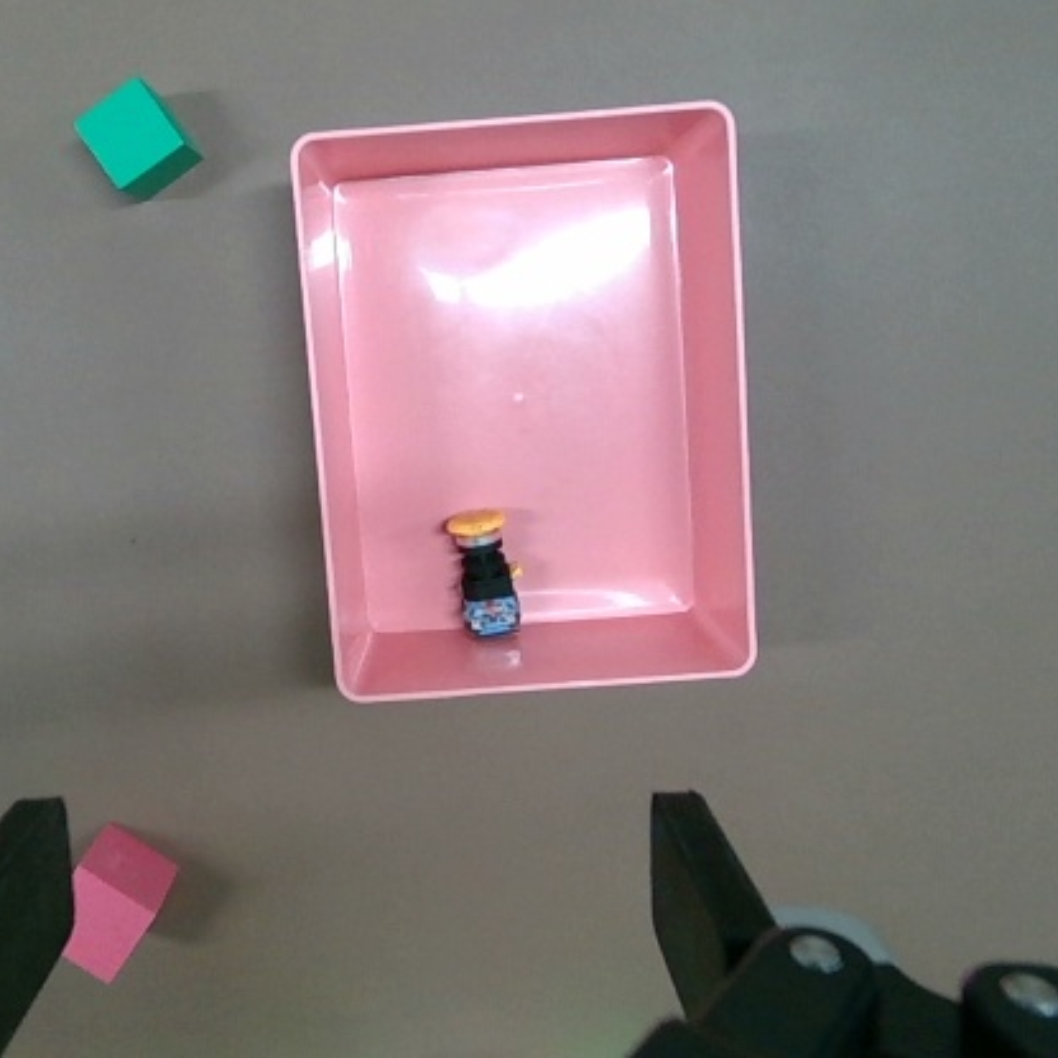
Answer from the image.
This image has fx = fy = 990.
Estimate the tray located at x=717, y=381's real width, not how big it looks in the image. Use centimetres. Side to side, the width of the tray located at x=717, y=381 is about 24.8 cm.
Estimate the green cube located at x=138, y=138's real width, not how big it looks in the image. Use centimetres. Side to side, the width of the green cube located at x=138, y=138 is about 5.4 cm.
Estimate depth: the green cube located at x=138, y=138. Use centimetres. Along the camera's viewing axis, the green cube located at x=138, y=138 is 58.5 cm out.
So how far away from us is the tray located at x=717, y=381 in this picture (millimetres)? The camera sees the tray located at x=717, y=381 at a depth of 584 mm.
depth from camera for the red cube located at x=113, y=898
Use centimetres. From the lens, the red cube located at x=113, y=898 is about 63.2 cm away.
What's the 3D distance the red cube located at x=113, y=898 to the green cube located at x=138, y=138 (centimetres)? The distance from the red cube located at x=113, y=898 to the green cube located at x=138, y=138 is 47.8 cm.
